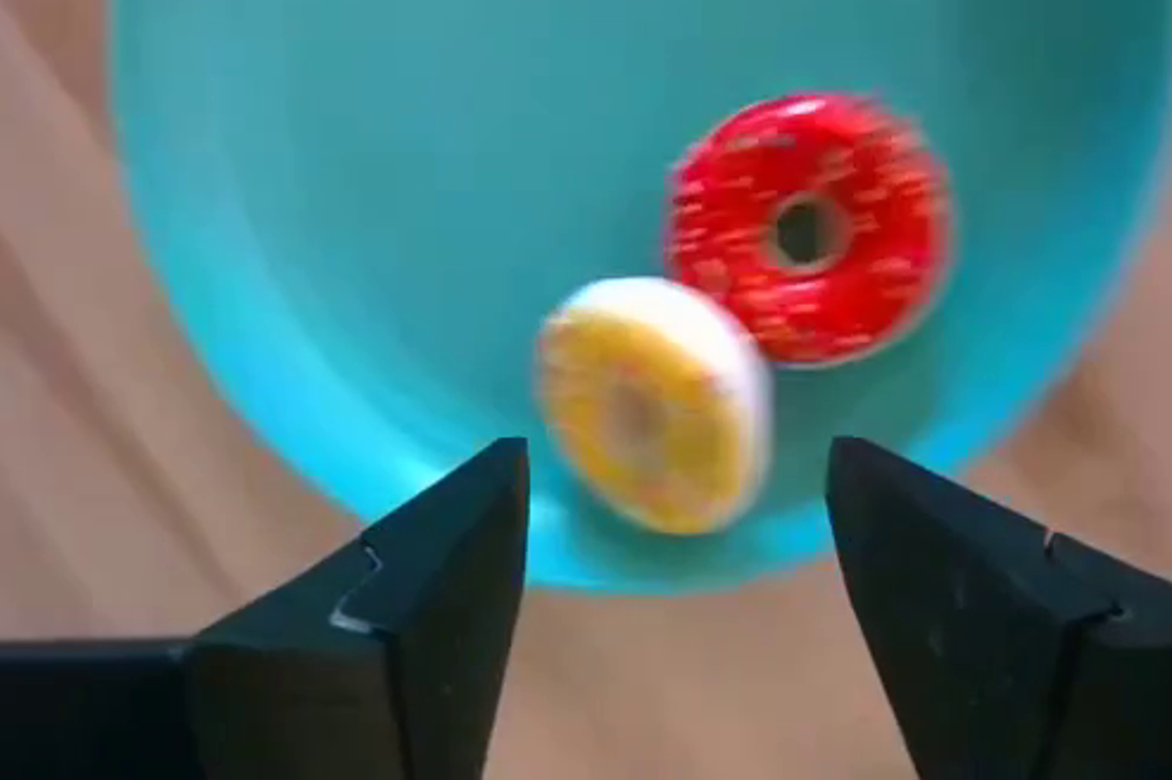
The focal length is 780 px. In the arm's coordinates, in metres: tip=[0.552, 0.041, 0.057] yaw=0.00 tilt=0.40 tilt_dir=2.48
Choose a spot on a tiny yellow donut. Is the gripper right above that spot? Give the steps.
Tiny yellow donut: pixel (654, 407)
Going straight down, the gripper lands at: (723, 447)
Offset right in the image ~ -0.013 m
Offset up in the image ~ 0.005 m
Image right, in the arm's axes = (cos(yaw), sin(yaw)) = (cos(0.00), sin(0.00)) = (1.000, 0.000)
Image up, in the arm's axes = (-sin(yaw), cos(yaw)) = (0.000, 1.000)
Move = offset right * image right + offset up * image up = -0.013 * (1.000, 0.000) + 0.005 * (0.000, 1.000) = (-0.013, 0.005) m
New position = tip + move = (0.552, 0.041) + (-0.013, 0.005) = (0.539, 0.046) m
Distance to move = sqrt((-0.013)**2 + 0.005**2) = 0.014 m
Lined up (within 0.02 m)? 0.014 < 0.02, so yes
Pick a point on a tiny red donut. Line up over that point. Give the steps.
Tiny red donut: pixel (809, 227)
Going straight down, the gripper lands at: (723, 447)
Offset right in the image ~ 0.011 m
Offset up in the image ~ 0.036 m
Image right, in the arm's axes = (cos(yaw), sin(yaw)) = (cos(0.00), sin(0.00)) = (1.000, 0.000)
Image up, in the arm's axes = (-sin(yaw), cos(yaw)) = (0.000, 1.000)
Move = offset right * image right + offset up * image up = 0.011 * (1.000, 0.000) + 0.036 * (0.000, 1.000) = (0.011, 0.036) m
New position = tip + move = (0.552, 0.041) + (0.011, 0.036) = (0.563, 0.077) m
Distance to move = sqrt(0.011**2 + 0.036**2) = 0.038 m
Already lined up (within 0.02 m)? 0.038 >= 0.02, so no
